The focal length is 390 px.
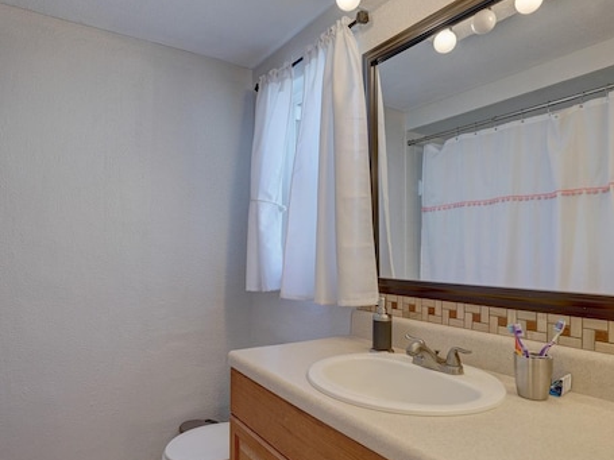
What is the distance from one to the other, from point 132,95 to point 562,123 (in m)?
1.79

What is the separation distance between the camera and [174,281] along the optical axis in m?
2.00

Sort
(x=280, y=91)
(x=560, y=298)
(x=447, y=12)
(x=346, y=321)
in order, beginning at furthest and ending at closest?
(x=280, y=91), (x=346, y=321), (x=447, y=12), (x=560, y=298)

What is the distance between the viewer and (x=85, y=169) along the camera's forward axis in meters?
1.78

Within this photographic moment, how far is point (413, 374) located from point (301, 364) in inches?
12.5

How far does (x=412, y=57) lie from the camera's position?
1.46 meters

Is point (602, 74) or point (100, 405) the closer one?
point (602, 74)

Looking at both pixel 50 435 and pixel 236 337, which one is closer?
pixel 50 435

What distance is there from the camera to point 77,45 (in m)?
1.79

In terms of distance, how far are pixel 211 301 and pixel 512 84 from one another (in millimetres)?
1669

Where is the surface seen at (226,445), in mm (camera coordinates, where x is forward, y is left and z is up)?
(1494, 329, -872)

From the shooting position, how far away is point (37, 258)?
1.64 meters

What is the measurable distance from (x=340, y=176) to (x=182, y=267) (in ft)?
3.48

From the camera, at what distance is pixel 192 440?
59.7 inches

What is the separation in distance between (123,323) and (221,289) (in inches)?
21.8

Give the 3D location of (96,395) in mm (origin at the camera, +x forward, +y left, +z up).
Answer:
(1746, 1022, -804)

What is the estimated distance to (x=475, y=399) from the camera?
88 cm

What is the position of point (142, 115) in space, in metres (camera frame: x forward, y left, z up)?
(1.94, 0.85, 0.58)

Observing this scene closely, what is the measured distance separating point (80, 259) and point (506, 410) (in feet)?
5.79

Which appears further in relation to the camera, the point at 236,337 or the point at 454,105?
the point at 236,337

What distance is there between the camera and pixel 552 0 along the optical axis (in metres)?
1.12

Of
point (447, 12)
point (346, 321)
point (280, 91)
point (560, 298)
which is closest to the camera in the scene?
point (560, 298)

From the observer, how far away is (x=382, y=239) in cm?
152
